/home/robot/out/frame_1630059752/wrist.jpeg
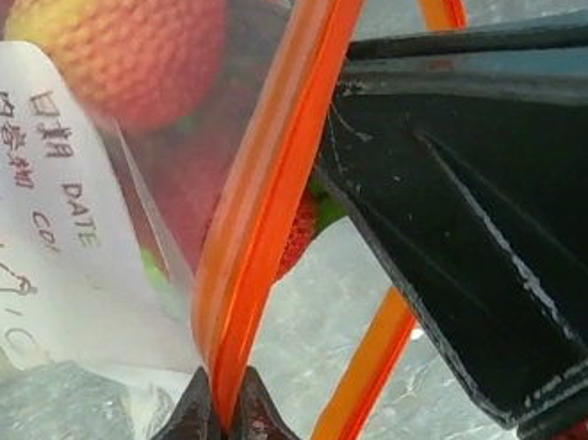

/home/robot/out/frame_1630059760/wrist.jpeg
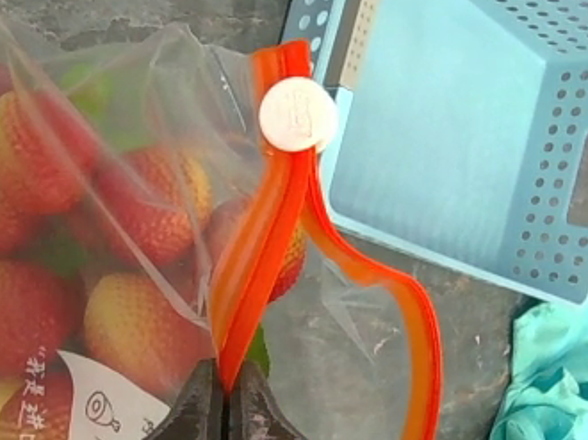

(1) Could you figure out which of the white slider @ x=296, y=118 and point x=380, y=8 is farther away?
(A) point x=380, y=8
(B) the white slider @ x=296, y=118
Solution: A
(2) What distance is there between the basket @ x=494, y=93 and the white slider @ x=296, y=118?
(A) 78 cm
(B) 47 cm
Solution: B
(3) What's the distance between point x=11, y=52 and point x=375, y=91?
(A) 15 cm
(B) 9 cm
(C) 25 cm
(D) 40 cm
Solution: C
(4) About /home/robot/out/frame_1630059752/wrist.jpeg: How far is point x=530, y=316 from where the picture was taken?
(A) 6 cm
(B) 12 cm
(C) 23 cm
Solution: B
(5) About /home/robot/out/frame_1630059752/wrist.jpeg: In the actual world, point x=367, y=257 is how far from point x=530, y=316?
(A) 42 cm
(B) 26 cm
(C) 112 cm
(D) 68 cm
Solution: B
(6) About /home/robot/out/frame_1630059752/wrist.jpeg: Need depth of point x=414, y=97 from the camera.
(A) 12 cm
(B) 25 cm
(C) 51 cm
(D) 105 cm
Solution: A
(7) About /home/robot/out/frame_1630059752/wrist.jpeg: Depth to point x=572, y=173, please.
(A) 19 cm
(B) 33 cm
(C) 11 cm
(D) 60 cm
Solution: C
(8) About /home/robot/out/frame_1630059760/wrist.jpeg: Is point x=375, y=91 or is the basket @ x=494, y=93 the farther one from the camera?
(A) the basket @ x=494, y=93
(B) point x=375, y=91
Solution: A
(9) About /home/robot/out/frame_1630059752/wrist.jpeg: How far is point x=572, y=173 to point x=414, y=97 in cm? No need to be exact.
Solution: 3 cm
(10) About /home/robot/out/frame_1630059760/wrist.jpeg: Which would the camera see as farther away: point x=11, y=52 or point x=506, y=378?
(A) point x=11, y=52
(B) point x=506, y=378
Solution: B
